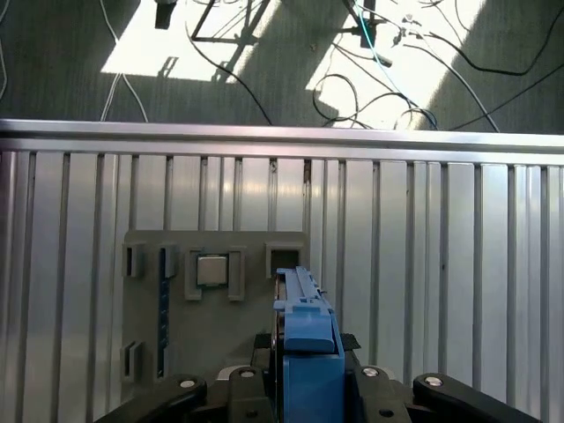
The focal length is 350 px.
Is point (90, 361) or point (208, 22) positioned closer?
point (90, 361)

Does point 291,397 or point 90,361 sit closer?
point 291,397

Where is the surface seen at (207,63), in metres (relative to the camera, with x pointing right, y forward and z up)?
(-0.261, 1.258, 0.548)

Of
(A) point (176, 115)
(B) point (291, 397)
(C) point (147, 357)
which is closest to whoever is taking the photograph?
(B) point (291, 397)

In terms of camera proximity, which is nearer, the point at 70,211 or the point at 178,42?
the point at 70,211

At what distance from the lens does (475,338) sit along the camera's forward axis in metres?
0.400

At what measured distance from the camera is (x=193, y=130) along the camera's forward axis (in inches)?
15.89

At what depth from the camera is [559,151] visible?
40.8 cm

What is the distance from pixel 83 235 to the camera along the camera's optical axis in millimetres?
399

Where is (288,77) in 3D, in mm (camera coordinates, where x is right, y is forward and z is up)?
(31, 1260, 500)

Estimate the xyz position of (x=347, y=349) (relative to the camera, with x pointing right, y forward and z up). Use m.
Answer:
(0.028, 0.142, -0.054)

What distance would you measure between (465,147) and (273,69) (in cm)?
99.3

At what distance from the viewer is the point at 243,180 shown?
0.404 meters

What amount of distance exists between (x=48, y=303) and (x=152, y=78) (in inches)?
41.81

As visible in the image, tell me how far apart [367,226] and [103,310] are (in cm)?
31.8

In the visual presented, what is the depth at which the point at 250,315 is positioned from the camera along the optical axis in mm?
388

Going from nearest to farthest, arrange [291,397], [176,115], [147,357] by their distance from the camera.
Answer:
[291,397], [147,357], [176,115]

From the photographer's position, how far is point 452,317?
400mm

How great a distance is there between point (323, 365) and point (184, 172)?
326mm

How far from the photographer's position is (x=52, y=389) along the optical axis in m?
0.392

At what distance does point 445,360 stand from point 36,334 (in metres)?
0.469

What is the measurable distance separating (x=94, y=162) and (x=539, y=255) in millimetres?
529

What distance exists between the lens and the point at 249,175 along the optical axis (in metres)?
0.404
